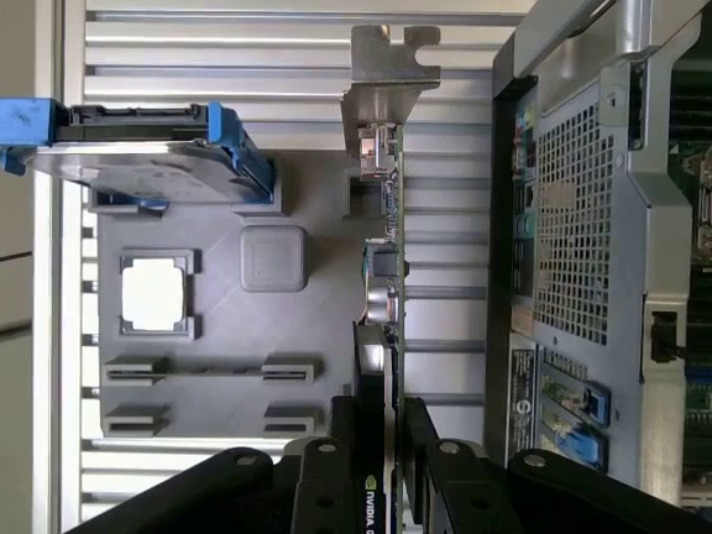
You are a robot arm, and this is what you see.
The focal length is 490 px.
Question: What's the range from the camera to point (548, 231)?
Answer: about 0.280 m

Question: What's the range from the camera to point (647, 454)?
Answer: about 0.189 m

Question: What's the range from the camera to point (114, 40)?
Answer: about 0.348 m

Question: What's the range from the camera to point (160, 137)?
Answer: about 0.198 m

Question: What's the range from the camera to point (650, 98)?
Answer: about 0.199 m

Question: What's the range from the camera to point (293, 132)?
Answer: about 0.351 m

